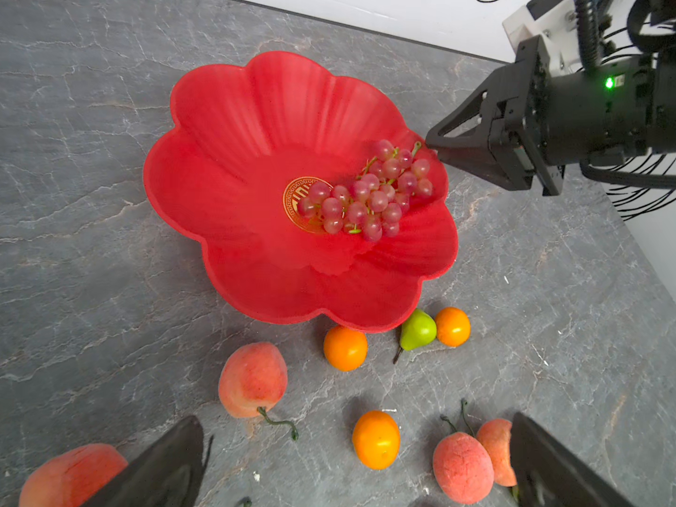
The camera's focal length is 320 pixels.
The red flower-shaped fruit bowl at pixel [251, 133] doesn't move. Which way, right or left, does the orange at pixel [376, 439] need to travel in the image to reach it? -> left
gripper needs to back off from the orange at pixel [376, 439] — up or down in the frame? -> up
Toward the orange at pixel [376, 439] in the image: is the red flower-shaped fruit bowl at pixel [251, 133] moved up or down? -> down
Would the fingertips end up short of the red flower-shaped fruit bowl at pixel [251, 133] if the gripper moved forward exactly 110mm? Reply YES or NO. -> YES
